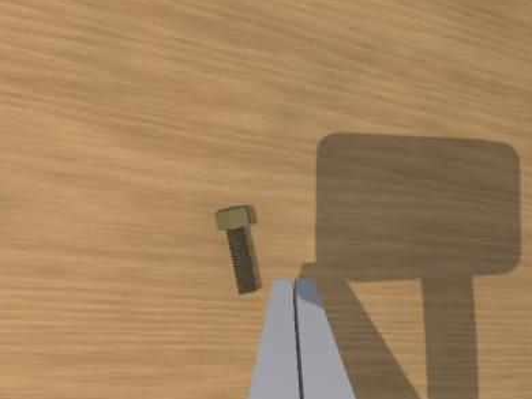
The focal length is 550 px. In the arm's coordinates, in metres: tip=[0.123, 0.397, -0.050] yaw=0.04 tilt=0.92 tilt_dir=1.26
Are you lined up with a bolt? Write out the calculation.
Bolt: at (238, 245)
Spot straight below the gripper: (247, 273)
Offset right in the image ≈ -0.004 m
Offset up in the image ≈ 0.008 m
Image right, in the arm's axes = (cos(yaw), sin(yaw)) = (cos(0.04), sin(0.04)) = (0.999, 0.040)
Image up, in the arm's axes = (-sin(yaw), cos(yaw)) = (-0.040, 0.999)
Move = offset right × image right + offset up × image up = -0.004 × (0.999, 0.040) + 0.008 × (-0.040, 0.999) = (-0.004, 0.008) m
New position = tip + move = (0.123, 0.397) + (-0.004, 0.008) = (0.119, 0.405) m
Length of the move = √((-0.004)² + 0.008²) = 0.009 m
Lined up (within 0.02 m)? 0.009 < 0.02, so yes
